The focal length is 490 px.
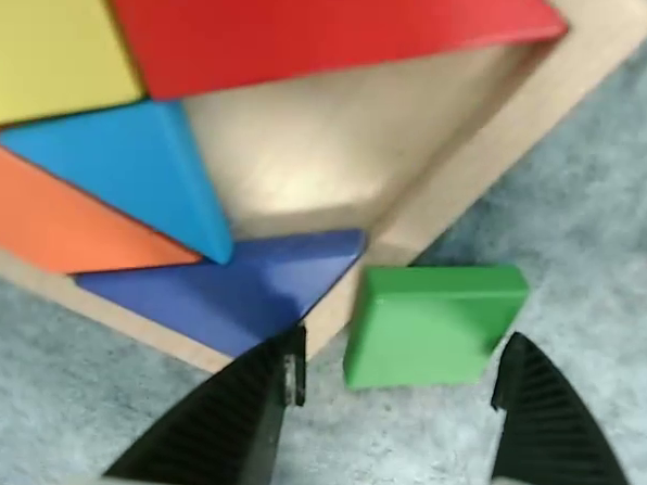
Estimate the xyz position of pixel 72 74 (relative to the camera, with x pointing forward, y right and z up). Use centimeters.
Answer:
(8.5, -4.3, 2.8)

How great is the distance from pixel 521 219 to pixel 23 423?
170 mm

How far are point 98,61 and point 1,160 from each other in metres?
0.031

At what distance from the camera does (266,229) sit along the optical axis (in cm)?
10.9

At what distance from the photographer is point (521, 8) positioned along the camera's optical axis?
7.3 cm

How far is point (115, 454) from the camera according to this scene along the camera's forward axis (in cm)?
17.4

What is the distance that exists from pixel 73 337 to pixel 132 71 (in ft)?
0.286

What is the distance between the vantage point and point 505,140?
0.285 feet

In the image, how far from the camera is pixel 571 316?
0.118 metres

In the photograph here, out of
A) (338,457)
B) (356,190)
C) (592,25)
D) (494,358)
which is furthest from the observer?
(338,457)

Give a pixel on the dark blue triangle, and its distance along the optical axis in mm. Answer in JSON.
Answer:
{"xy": [251, 288], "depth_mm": 110}

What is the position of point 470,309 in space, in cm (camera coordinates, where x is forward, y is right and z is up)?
(10.2, 3.1, -1.4)

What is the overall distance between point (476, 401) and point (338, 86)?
0.099m

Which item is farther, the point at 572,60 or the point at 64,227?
the point at 64,227

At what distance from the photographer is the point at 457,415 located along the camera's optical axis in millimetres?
144

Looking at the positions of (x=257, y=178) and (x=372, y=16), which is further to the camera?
(x=257, y=178)

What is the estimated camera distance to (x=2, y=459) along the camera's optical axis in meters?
0.183

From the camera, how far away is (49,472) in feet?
0.607
